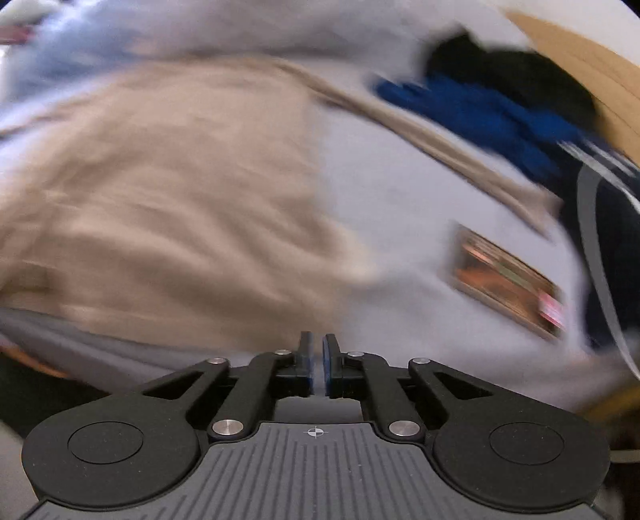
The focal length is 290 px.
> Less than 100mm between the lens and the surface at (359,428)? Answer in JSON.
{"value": true}
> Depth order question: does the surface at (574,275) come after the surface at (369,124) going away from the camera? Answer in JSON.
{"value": false}
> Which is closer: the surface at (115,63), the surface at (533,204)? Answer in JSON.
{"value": "surface at (533,204)"}
